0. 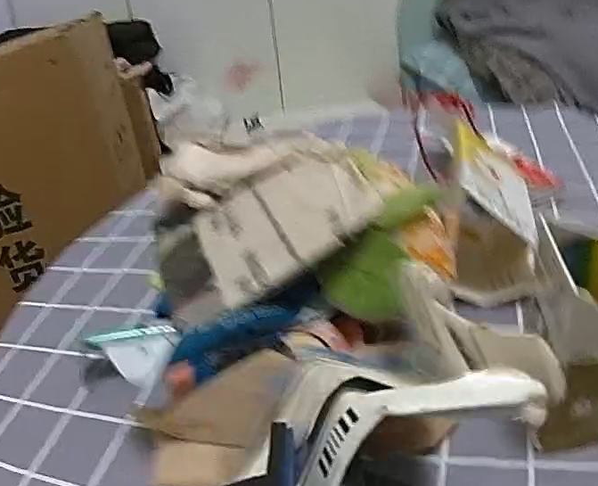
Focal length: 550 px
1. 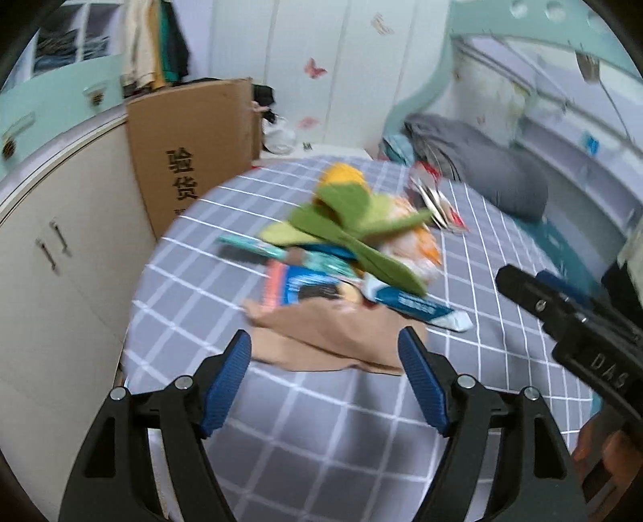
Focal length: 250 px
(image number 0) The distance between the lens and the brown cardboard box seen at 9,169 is 34 inches.
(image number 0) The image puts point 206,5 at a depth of 57 inches.
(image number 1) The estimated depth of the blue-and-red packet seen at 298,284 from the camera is 7 inches.
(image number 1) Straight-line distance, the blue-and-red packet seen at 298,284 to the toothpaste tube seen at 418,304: 4 inches.
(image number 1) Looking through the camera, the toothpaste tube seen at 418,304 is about 7 inches away.
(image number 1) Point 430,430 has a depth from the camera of 5 inches.
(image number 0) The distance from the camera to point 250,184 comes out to 11 inches.
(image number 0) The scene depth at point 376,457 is 8 inches.
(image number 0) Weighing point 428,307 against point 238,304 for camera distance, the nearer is point 428,307.
